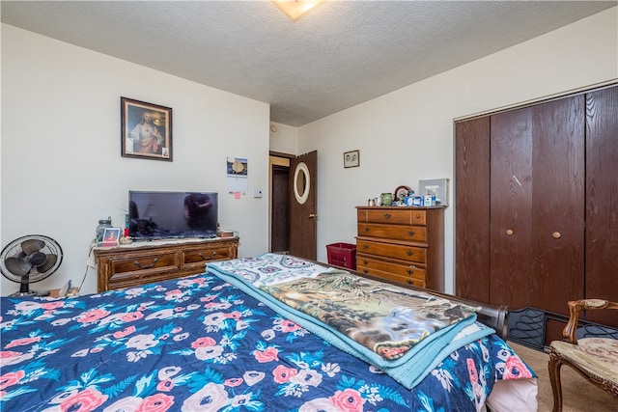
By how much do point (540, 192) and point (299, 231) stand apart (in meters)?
3.40

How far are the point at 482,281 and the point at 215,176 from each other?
10.7 feet

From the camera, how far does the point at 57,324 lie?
1026mm

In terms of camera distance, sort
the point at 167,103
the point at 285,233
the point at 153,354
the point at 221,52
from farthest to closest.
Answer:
the point at 285,233, the point at 167,103, the point at 221,52, the point at 153,354

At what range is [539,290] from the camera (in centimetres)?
218

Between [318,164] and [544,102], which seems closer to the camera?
[544,102]

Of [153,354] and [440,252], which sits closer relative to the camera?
[153,354]

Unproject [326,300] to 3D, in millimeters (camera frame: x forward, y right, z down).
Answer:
(1104, 76, 401)

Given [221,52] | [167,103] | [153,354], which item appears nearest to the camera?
[153,354]

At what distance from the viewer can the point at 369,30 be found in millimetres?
2242

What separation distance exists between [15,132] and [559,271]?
470 cm

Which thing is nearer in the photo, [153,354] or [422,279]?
[153,354]

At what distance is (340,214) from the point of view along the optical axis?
4172 millimetres

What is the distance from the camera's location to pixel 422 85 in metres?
3.16

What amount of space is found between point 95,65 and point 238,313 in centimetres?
302

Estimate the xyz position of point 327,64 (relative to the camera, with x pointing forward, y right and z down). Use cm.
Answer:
(279, 20, -152)

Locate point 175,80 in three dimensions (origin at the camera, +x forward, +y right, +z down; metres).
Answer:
(3.12, -1.60, -1.50)

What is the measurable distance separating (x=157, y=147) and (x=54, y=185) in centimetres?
98

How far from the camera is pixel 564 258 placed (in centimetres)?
207

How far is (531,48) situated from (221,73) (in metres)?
3.11

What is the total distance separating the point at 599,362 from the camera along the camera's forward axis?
1276 millimetres

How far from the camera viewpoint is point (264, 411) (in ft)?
1.98

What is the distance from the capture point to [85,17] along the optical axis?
213cm
